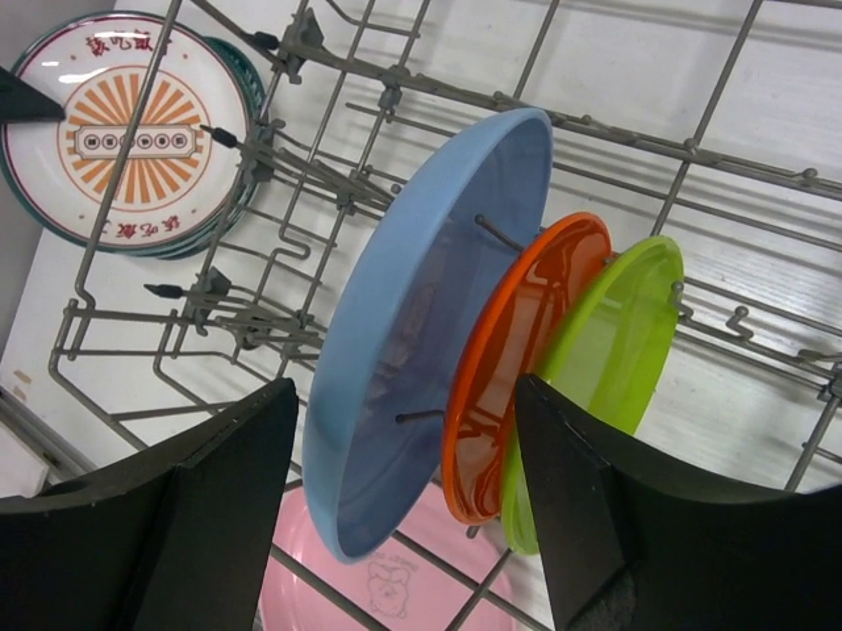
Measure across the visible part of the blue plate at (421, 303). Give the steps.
Real size: about 14.6 cm
Opposite edges: (322, 537), (505, 114)
Apparent size = sqrt((505 - 322)^2 + (537 - 114)^2) = 461 px
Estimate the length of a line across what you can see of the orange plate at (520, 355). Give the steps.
Real size: about 12.5 cm
Opposite edges: (448, 510), (576, 213)
Apparent size = sqrt((576 - 448)^2 + (510 - 213)^2) = 323 px
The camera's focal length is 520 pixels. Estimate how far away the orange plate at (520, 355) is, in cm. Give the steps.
Depth = focal length * real size / apparent size = 520 * 12.5 / 323 = 20.1 cm
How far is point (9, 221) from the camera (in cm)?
57.2
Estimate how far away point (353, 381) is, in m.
0.139
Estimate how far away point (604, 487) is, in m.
0.076
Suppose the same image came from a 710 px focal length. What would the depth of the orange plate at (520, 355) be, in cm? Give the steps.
Depth = focal length * real size / apparent size = 710 * 12.5 / 323 = 27.5 cm
